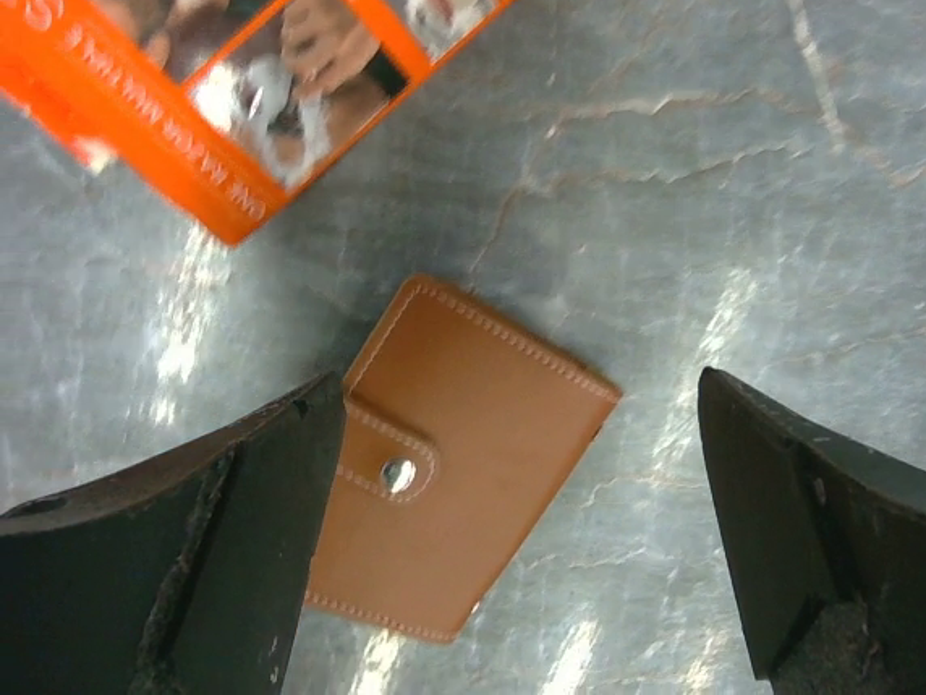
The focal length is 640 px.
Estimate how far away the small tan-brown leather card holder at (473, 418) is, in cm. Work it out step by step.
Actual span ≈ 10.6 cm
Edges: (340, 612), (520, 327)
Span in pixels = sqrt((520 - 340)^2 + (612 - 327)^2) = 337 px
Distance = focal length * actual span / span in pixels = 640 * 10.6 / 337 = 20.1 cm
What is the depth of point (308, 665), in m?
0.217
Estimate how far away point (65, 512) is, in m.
0.071
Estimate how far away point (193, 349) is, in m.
0.177
